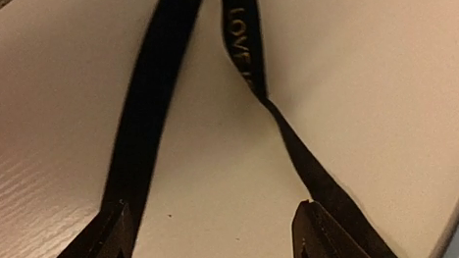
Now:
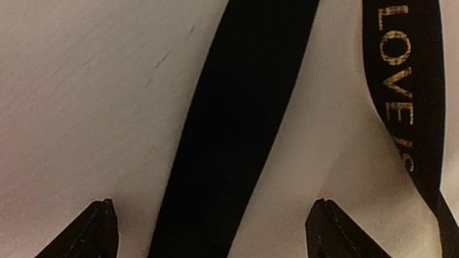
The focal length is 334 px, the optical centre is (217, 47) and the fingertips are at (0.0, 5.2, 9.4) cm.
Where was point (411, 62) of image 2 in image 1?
[244, 30]
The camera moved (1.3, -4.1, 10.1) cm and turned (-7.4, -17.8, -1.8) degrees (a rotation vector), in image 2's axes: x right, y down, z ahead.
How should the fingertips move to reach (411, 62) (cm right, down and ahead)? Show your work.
Match in image 1: (244, 30)
Lens distortion: noticeable, but triangulation still works here
Corrected for the turn = (244, 30) rotated by (7.4, 17.8, 1.8) degrees = (358, -15)
Shift in y = -15 - 62 = -77 px
Pixels from centre = -15 - 47 = -62 px
Depth = (focal length * move down - pixels from centre * move ahead) / shift = (334 * (-4.1) - (-62) * 10.1) / (-77) = (-1369.4 - (-626.2)) / (-77) = -743.2 / (-77) = 9.7 cm
Right of the camera ≈ 6.3 cm
Down from the camera ≈ 0.5 cm
From the fingertips = (right, down, depth) - fingertips = (6.3, 0.5, 9.7) - (0.0, 5.2, 9.4) = (6.3, -4.7, 0.3) cm
Would the fingertips close on that exact spot? no
